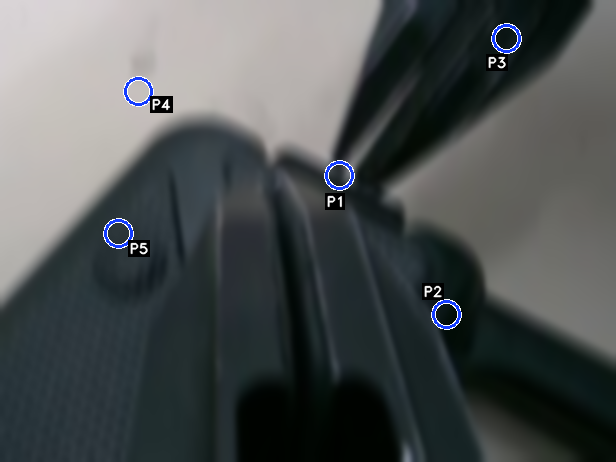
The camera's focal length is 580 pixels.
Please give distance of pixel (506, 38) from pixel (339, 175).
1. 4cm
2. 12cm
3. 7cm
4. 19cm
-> 1
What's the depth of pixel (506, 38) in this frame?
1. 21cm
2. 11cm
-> 2
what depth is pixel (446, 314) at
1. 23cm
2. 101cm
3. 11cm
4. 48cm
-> 3
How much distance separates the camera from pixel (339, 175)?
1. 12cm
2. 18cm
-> 1
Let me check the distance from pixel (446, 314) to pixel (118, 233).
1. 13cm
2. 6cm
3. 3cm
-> 2
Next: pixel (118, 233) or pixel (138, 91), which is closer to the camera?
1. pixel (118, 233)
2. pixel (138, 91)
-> 1
